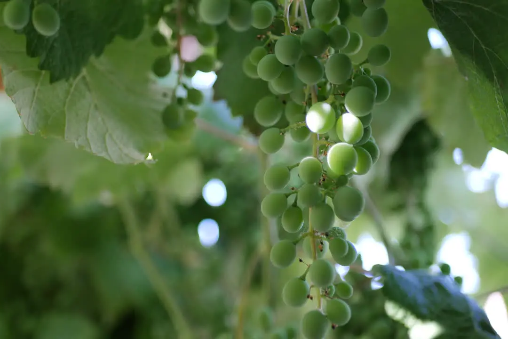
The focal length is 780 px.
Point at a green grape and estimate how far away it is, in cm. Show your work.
Location: (348, 203)
Edge pixels: (347, 221), (348, 186)
Apparent size = √((348 - 347)² + (221 - 186)²) = 35 px
Actual size ≈ 1.3 cm
Distance from the camera = focal length · actual size / apparent size = 780 · 1.3 / 35 = 29.0 cm
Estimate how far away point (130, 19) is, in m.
0.375
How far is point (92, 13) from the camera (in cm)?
35.4
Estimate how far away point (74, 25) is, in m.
0.351
